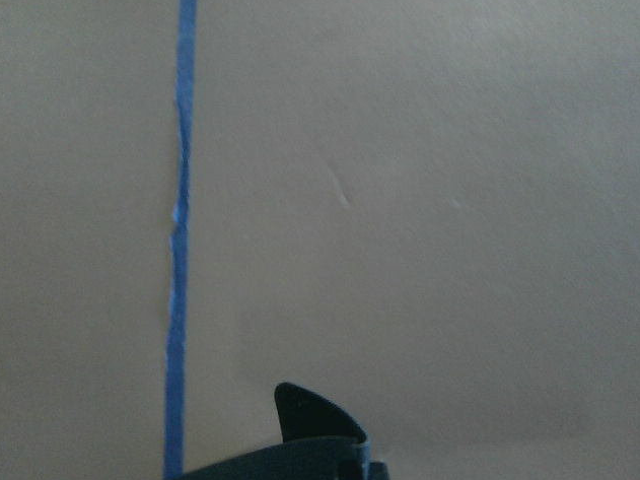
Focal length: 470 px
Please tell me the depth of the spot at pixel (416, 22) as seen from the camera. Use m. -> It's about 0.199 m away.
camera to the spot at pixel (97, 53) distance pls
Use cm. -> Looks like 24.4 cm.
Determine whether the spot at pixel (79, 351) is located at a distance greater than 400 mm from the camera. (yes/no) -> No.
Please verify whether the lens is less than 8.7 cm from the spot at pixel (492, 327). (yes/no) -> No.
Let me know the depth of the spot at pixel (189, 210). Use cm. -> Roughly 22.2 cm.
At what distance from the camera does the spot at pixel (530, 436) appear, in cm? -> It's 17.6 cm away.
